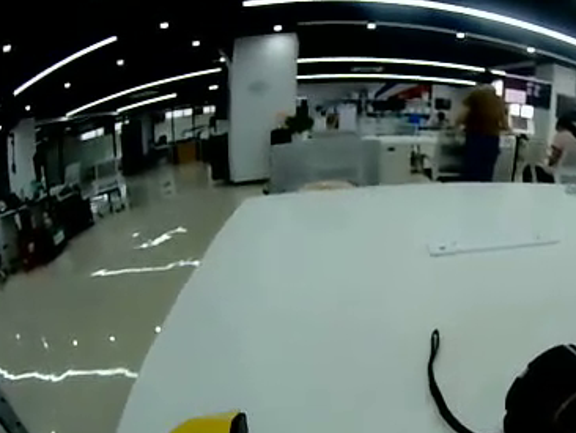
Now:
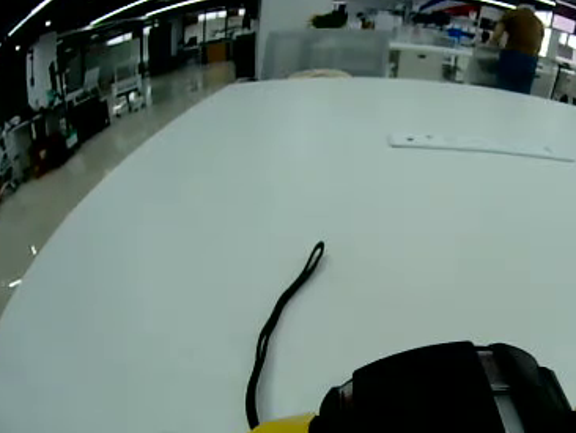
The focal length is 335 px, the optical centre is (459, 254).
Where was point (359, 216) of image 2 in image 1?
[446, 311]
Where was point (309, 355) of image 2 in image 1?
[465, 391]
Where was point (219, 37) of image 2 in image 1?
[188, 136]
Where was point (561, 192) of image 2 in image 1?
[560, 269]
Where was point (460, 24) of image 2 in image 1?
[415, 107]
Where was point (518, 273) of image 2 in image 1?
[554, 327]
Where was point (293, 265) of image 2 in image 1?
[422, 350]
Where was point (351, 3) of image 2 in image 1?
[311, 97]
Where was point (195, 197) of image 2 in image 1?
[307, 310]
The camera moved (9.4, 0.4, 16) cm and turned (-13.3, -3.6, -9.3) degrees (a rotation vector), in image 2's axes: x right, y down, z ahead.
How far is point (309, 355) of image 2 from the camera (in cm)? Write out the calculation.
Match in image 1: (465, 391)
Lens distortion: too large to triangulate
Depth: about 16.7 cm
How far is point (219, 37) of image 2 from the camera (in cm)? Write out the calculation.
Match in image 1: (188, 136)
Lens distortion: too large to triangulate
Depth: about 365.5 cm
